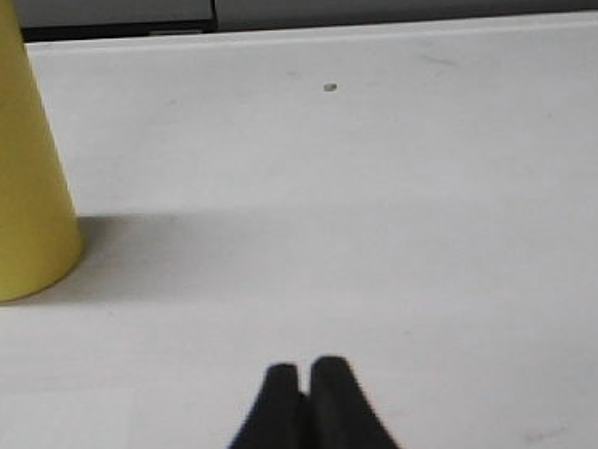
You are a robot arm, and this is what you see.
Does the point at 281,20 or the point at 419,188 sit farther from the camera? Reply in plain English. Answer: Between the point at 419,188 and the point at 281,20, the one that lies farther from the camera is the point at 281,20.
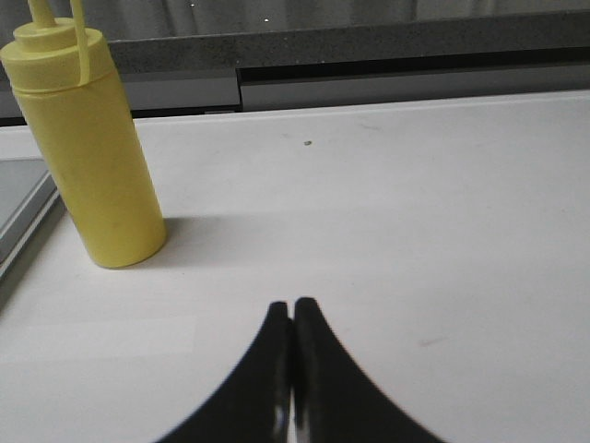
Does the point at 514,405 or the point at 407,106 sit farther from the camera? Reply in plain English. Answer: Between the point at 407,106 and the point at 514,405, the one that lies farther from the camera is the point at 407,106.
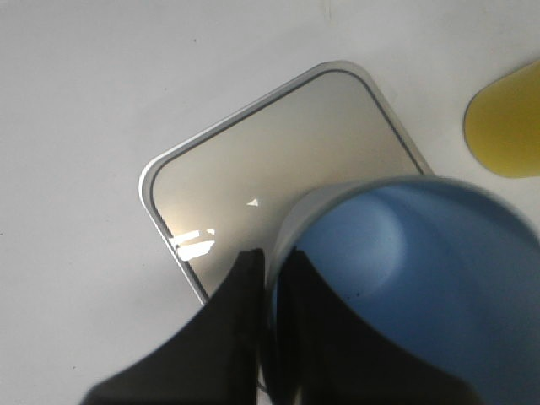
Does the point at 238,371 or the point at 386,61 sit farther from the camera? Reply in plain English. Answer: Between the point at 386,61 and the point at 238,371, the one that lies farther from the camera is the point at 386,61.
